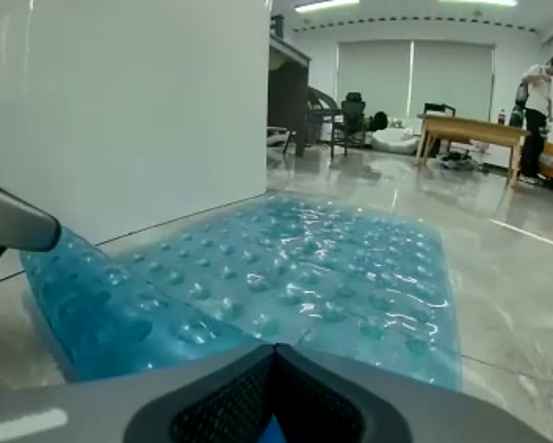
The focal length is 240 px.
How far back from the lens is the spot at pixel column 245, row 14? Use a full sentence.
The camera sees the spot at pixel column 245, row 14 at a depth of 17.2in.
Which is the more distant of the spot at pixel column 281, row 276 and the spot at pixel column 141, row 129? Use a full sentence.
Out of the spot at pixel column 281, row 276 and the spot at pixel column 141, row 129, the one further from the camera is the spot at pixel column 141, row 129.
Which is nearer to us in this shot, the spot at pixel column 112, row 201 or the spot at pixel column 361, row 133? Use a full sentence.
Measured from the camera, the closer of the spot at pixel column 112, row 201 and the spot at pixel column 361, row 133 is the spot at pixel column 112, row 201.
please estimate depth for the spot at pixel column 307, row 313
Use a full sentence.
The image puts the spot at pixel column 307, row 313 at a depth of 8.4in.
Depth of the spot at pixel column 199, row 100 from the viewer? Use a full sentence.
The estimated depth of the spot at pixel column 199, row 100 from the camera is 16.6in.
